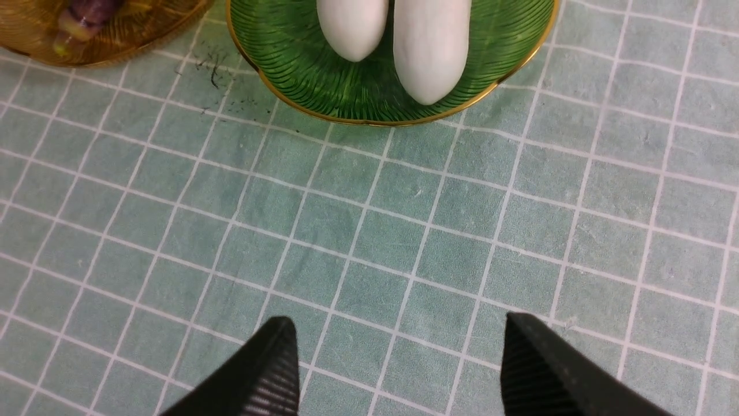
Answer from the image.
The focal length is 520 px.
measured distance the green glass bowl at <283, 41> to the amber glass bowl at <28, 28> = 23.8 cm
